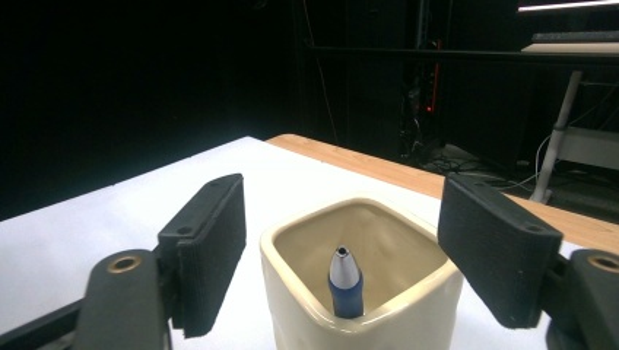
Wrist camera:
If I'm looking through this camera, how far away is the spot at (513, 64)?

Around 893 millimetres

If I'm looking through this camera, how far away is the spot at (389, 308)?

Around 121 millimetres

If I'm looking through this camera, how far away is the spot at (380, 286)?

Around 207 millimetres

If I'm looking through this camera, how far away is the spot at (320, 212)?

Around 186 millimetres

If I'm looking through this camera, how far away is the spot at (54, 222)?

Around 385 millimetres

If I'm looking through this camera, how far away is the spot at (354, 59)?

Around 1226 millimetres

